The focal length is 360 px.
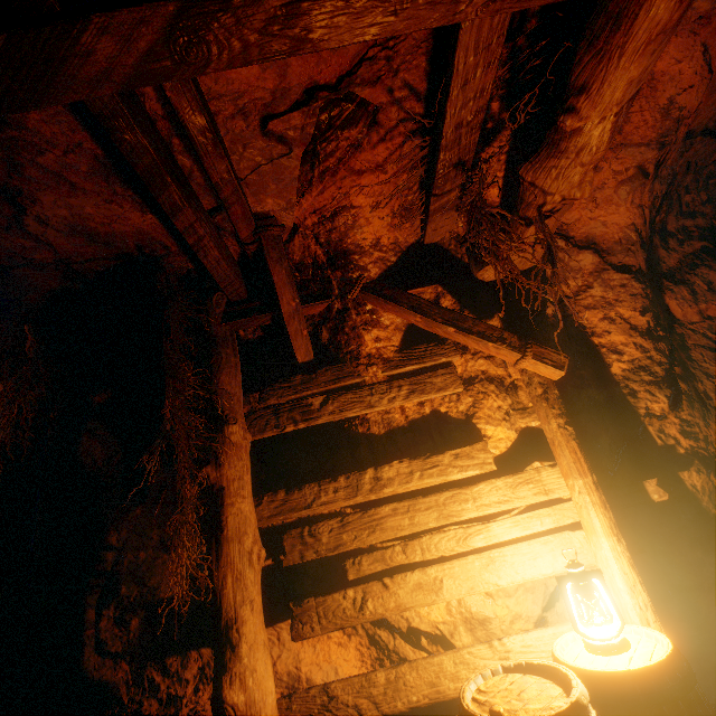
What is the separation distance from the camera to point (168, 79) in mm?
1646

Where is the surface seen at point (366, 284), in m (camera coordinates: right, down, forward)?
(0.07, -0.65, 3.17)

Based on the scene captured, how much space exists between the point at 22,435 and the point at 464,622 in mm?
3742

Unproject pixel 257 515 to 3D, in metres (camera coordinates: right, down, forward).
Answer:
(-0.81, 1.27, 2.89)

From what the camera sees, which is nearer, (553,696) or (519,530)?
(553,696)

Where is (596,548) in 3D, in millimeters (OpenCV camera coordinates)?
(1690, 1350, 2533)

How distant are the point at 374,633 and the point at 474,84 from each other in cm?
410

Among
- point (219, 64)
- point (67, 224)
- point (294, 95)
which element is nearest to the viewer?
point (219, 64)

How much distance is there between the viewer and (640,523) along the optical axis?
9.91 ft

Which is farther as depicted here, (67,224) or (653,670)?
(67,224)

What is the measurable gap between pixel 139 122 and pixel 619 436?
420 cm

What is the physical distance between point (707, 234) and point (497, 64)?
3.49m

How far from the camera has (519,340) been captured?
2.88 meters

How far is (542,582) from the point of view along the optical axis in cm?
312

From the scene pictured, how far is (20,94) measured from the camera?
1.57 m

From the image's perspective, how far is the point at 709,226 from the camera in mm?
3850

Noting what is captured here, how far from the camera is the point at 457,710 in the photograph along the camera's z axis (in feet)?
9.12

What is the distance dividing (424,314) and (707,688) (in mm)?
3607

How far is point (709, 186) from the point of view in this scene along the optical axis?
12.5 feet

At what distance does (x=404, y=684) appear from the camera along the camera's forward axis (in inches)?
95.7

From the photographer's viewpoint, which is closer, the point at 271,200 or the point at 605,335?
the point at 271,200

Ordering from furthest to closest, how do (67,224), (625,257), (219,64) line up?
1. (625,257)
2. (67,224)
3. (219,64)

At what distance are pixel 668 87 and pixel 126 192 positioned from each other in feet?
13.1
